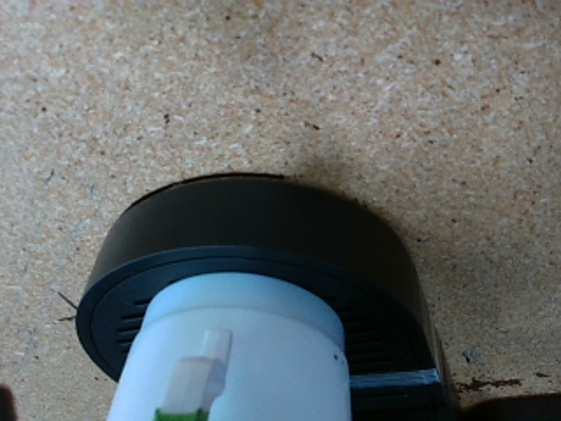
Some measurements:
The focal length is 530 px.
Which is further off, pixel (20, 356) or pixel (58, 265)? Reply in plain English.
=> In this photo, of pixel (20, 356) and pixel (58, 265), the more distant one is pixel (20, 356).
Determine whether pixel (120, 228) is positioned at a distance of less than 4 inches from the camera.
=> No.
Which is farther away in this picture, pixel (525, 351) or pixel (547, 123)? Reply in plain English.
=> Of pixel (525, 351) and pixel (547, 123), the one farther from the camera is pixel (525, 351).
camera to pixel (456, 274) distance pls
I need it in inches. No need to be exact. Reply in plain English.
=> Pixel (456, 274) is at a depth of 8 inches.
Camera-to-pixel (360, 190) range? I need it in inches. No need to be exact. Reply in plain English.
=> The depth at pixel (360, 190) is 7 inches.
